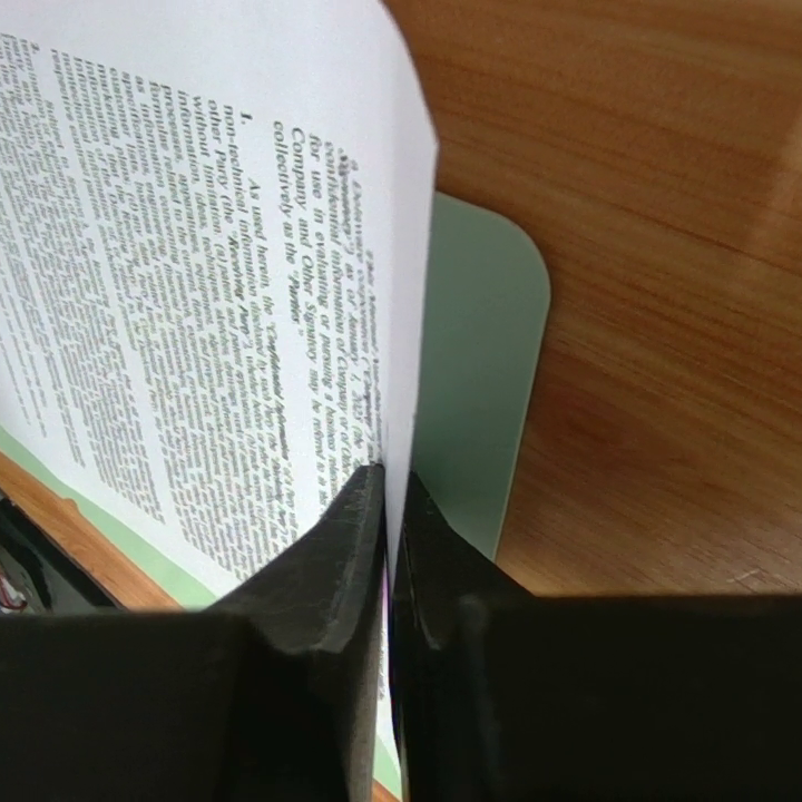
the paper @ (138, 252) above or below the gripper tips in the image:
above
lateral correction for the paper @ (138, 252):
left
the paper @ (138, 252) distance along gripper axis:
6 centimetres
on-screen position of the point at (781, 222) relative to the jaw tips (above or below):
above
